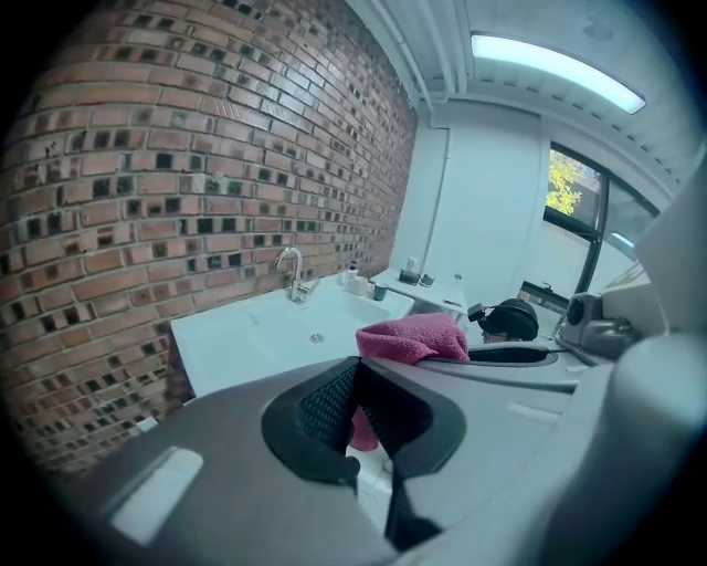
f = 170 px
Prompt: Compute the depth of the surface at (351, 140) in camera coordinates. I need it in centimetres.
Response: about 74.4 cm

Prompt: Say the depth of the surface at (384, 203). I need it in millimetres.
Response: about 1306 mm

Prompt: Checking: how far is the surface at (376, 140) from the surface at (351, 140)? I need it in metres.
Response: about 0.283 m

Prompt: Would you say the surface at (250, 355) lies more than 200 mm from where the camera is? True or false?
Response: true

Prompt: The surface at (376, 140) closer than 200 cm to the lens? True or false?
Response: true

